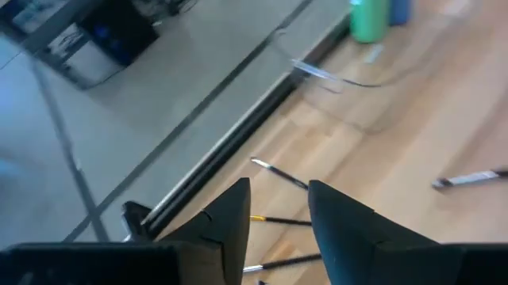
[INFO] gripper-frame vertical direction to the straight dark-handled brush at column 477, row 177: Down.
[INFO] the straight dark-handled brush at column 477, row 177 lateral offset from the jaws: Right by 21.5 cm.
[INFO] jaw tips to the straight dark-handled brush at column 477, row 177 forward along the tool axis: 13.7 cm.
